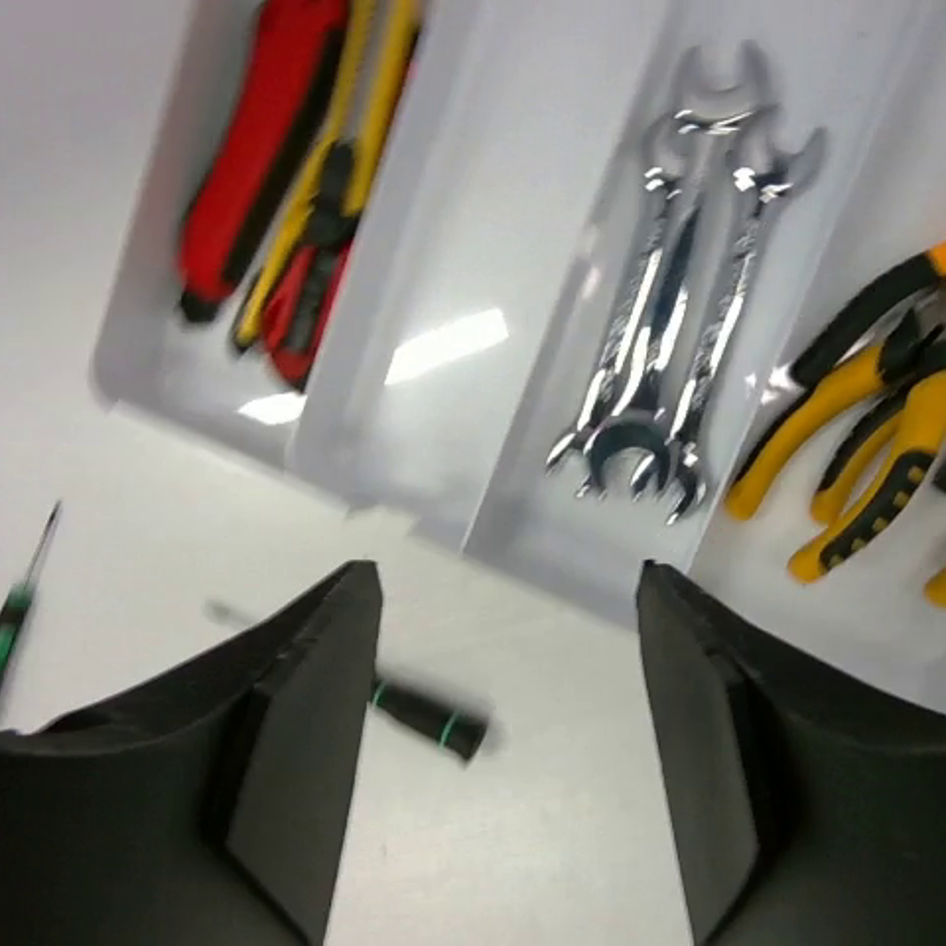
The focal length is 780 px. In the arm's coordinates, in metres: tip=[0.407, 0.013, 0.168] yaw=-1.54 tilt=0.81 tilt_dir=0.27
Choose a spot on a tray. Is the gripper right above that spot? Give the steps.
Tray: pixel (615, 267)
Spot straight below the gripper: (613, 490)
Error right in the picture ~ 0.001 m
Error up in the picture ~ 0.088 m
Picture right, in the arm's axes = (cos(yaw), sin(yaw)) = (cos(-1.54), sin(-1.54)) = (0.031, -1.000)
Picture up, in the arm's axes = (-sin(yaw), cos(yaw)) = (1.000, 0.031)
Move = error right * picture right + error up * picture up = 0.001 * (0.031, -1.000) + 0.088 * (1.000, 0.031) = (0.088, 0.002) m
New position = tip + move = (0.407, 0.013) + (0.088, 0.002) = (0.495, 0.015) m
Length of the move = sqrt(0.088**2 + 0.002**2) = 0.088 m
Lined up (within 0.02 m)? 0.088 >= 0.02, so no
